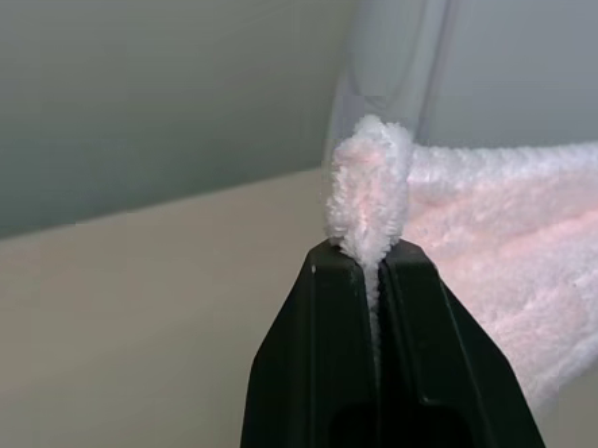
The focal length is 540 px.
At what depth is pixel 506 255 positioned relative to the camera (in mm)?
120

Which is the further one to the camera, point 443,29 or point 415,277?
point 443,29

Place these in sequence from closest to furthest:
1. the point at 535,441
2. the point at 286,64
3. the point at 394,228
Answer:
the point at 535,441 < the point at 394,228 < the point at 286,64

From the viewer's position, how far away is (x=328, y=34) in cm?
85.0

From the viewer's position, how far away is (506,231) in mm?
121

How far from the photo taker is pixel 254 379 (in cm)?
6.7

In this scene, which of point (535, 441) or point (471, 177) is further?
point (471, 177)

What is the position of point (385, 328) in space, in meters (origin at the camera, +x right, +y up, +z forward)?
(0.012, -0.014, 0.073)

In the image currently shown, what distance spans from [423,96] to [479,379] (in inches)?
34.34

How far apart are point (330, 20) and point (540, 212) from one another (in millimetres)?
789

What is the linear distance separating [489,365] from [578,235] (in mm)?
82

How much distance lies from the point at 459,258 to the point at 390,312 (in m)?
0.048

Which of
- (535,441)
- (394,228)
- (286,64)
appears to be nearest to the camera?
(535,441)

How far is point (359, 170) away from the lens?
0.089m

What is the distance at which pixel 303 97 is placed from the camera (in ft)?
2.817

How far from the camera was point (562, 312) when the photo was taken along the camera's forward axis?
0.119 metres

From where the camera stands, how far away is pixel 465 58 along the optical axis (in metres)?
0.827

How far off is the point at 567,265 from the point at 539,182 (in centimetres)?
2.1

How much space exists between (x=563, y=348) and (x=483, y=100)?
78.7cm

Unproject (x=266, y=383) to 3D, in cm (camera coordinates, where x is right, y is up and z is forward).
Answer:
(-0.4, -1.9, 6.5)

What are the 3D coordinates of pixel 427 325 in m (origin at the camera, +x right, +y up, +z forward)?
(0.016, -0.013, 0.069)

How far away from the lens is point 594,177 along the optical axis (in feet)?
0.437
